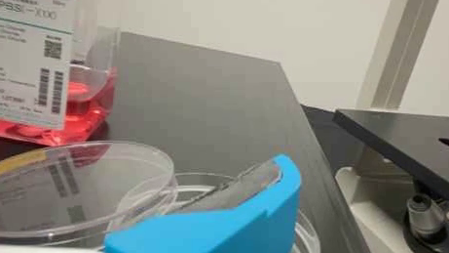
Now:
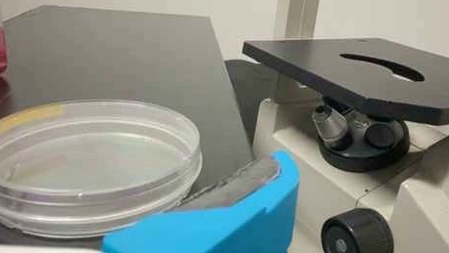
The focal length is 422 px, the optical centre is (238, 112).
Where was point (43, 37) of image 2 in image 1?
[133, 73]
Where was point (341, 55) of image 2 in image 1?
[440, 139]
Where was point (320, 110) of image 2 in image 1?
[419, 200]
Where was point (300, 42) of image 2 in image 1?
[389, 115]
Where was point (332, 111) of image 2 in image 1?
[432, 204]
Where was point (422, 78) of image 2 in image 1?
out of view
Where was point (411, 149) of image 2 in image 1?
out of view
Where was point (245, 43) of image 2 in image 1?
[338, 111]
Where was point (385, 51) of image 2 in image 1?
out of view
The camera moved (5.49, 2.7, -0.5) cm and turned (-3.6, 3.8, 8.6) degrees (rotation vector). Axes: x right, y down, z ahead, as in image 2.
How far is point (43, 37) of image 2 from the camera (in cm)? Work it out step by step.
In image 1: (133, 73)
Lens distortion: small
Without the rotation = (133, 73) rotated by (3.6, -3.8, -8.6) degrees = (95, 64)
Shift in x = 95 − 43 = 52 px
Pixels from centre = 95 − 238 = -143 px
Depth = (focal length × move right − pixels from centre × move ahead) ÷ shift = (422 × 5.49 − (-143) × (-0.5)) ÷ 52 = (2316.78 − 71.5) ÷ 52 = 2245.28 ÷ 52 = 43.2 cm
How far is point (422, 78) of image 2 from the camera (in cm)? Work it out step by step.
In image 1: out of view, so can't triangulate
Depth ≈ 33.5 cm
